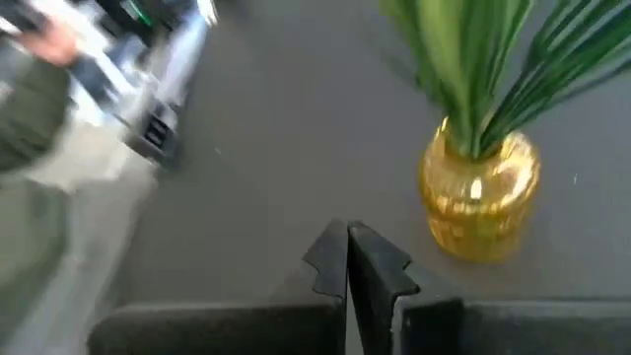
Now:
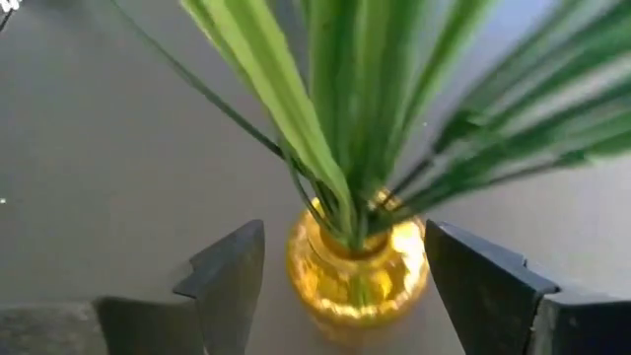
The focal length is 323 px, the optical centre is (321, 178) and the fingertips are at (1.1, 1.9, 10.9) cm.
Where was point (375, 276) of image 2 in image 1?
[488, 177]
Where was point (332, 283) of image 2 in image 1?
[451, 184]
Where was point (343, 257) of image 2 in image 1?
[461, 163]
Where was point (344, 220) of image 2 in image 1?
[465, 128]
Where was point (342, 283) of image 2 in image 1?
[459, 183]
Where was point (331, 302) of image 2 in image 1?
[451, 200]
